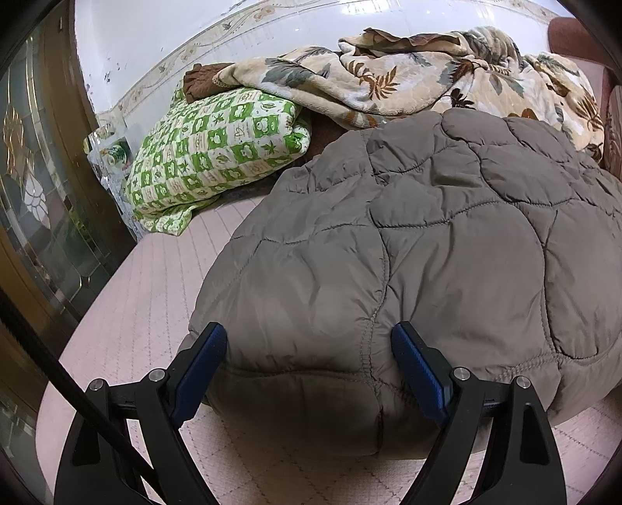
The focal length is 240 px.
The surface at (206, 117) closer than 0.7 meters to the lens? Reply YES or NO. YES
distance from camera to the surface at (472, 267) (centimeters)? 10.5 centimeters from the camera.
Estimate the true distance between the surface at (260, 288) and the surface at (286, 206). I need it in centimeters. Roughly 10.9 centimeters in a straight line.
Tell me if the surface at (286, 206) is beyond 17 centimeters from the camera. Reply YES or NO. YES
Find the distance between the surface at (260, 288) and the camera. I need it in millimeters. Depth: 139 millimeters.
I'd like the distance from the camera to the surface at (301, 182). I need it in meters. Depth: 0.264 meters.
